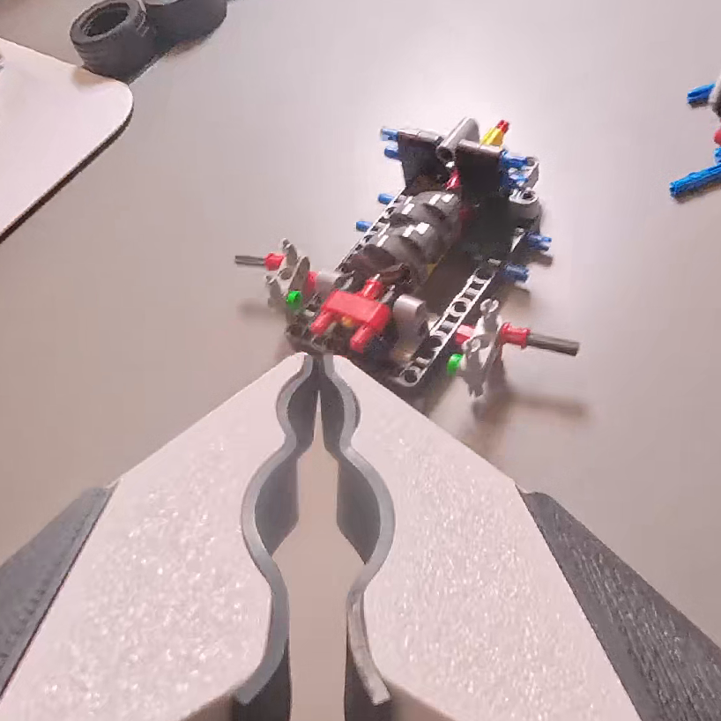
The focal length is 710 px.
| range the chassis seen at 429,251 to the spot at 577,590 (millimetres) | 173 |
| closer to viewer the spot at 577,590 vs the chassis seen at 429,251 | spot at 577,590 |
| the spot at 26,417 depth (from camera) (millimetres) | 275 |
| estimated 3D distance, the spot at 26,417 to the spot at 585,21 (millimetres) | 294 |
| more distant of the spot at 585,21 / the spot at 36,4 | spot at 36,4 |
